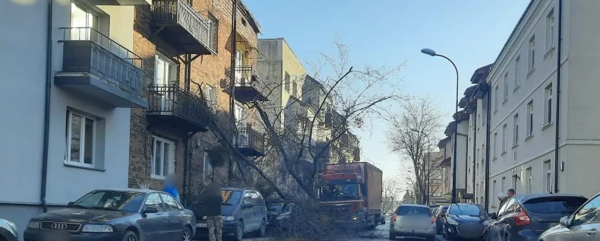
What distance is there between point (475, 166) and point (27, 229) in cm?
3477

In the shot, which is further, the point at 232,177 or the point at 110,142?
the point at 232,177

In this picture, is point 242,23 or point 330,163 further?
point 242,23

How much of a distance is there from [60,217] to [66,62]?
17.5 ft

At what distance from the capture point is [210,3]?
26362 mm

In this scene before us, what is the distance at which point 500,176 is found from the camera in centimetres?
3058

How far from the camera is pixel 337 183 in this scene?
26.3 meters

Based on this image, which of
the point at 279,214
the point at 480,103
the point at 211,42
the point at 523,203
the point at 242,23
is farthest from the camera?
the point at 480,103

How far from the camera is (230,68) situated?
2938 centimetres

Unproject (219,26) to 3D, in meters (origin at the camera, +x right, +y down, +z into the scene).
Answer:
(-3.51, -4.06, 27.65)

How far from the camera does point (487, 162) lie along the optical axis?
111ft

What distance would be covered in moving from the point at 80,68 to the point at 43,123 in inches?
59.8

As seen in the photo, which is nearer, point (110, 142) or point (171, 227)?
point (171, 227)

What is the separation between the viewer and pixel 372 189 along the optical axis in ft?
96.4

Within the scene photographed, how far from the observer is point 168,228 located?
42.9ft

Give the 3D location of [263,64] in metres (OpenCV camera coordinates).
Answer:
(-2.53, -3.87, 43.67)

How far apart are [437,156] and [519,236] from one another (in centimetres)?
5347

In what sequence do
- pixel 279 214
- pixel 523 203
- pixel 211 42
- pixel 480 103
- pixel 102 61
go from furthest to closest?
1. pixel 480 103
2. pixel 211 42
3. pixel 279 214
4. pixel 102 61
5. pixel 523 203

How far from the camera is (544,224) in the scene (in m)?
11.4

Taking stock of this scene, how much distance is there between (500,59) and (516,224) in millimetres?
21455

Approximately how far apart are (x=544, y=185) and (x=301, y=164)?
8524 millimetres

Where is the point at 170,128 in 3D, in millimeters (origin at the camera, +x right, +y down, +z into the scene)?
(-4486, 267, 22074)

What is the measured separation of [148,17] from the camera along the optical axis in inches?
813
